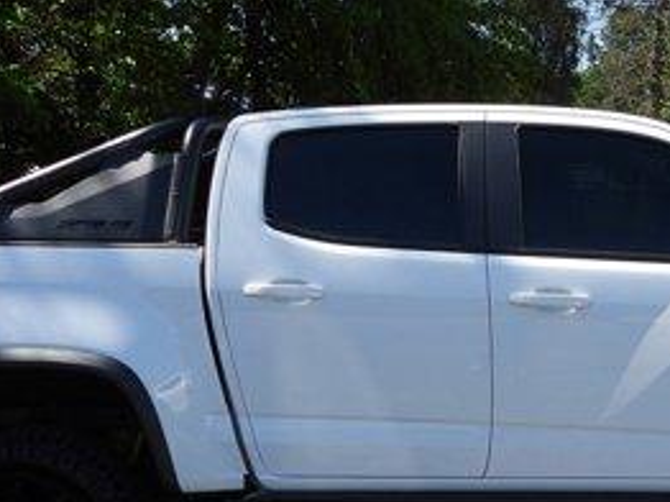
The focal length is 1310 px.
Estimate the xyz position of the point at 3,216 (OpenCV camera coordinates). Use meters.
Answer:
(-1.16, -0.12, 4.80)

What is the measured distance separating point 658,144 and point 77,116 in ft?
30.2

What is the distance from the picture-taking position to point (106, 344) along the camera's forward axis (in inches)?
172

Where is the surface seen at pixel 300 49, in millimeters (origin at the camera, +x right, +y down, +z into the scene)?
(-355, -2144, 14313)

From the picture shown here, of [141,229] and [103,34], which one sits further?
[103,34]

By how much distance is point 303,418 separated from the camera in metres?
4.37

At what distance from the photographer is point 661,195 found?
439 centimetres

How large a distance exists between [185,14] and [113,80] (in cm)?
93

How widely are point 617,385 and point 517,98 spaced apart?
47.7 feet

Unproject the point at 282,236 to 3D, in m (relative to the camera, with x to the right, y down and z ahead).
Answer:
(-0.17, -0.05, 4.43)

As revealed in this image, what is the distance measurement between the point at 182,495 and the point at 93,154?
4.13 ft

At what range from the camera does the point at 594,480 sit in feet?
14.1

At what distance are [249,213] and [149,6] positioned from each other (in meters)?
8.49

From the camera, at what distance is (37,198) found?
15.9ft

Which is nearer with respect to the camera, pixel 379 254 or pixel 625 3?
pixel 379 254

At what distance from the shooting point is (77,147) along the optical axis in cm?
1281

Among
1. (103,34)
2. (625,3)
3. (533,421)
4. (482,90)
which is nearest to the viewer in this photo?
(533,421)

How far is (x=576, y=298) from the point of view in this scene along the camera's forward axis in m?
4.24

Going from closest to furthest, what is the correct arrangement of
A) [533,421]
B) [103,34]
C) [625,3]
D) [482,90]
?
[533,421] < [103,34] < [482,90] < [625,3]

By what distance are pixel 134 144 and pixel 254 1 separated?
900 centimetres

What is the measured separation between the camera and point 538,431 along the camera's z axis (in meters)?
4.29

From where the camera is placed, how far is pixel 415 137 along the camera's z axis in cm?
456
